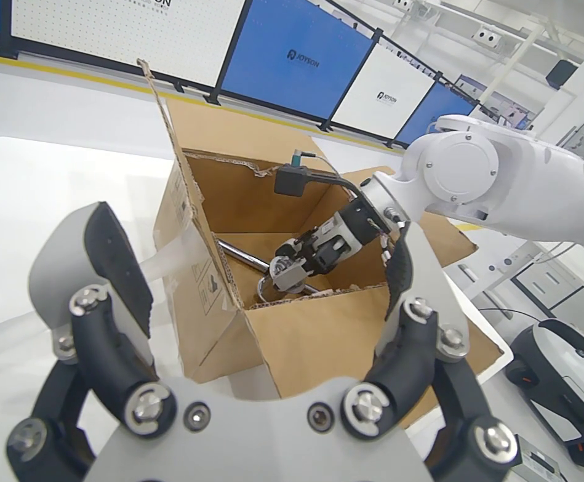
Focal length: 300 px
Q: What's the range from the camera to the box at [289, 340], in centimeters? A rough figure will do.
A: About 25 cm.
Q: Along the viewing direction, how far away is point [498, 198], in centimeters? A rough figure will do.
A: About 32 cm.
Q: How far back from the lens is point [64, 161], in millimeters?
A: About 450 mm.
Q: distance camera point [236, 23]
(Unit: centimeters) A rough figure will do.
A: About 206 cm.
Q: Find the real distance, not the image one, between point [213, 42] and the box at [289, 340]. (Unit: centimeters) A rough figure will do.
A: About 253 cm.
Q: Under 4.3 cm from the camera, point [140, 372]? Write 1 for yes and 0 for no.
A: 0
